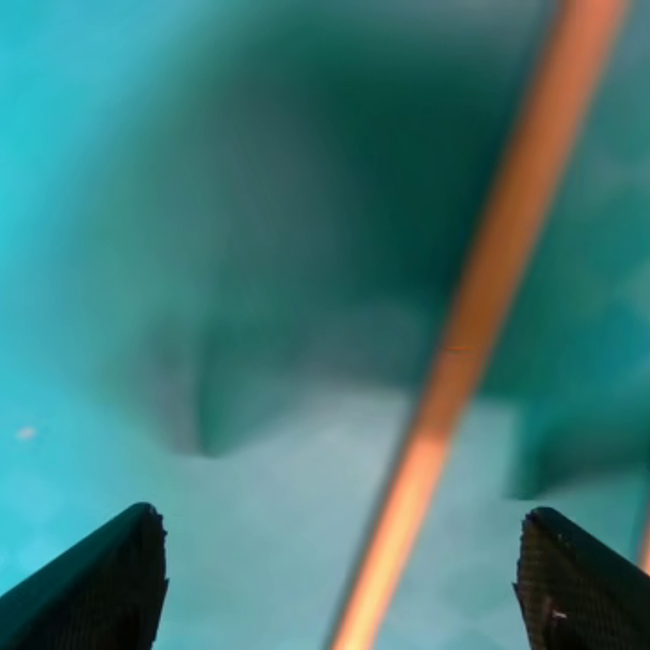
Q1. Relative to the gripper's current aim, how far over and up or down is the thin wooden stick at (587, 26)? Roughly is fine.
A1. Move 33 millimeters to the right and 75 millimeters up to align with the thin wooden stick at (587, 26).

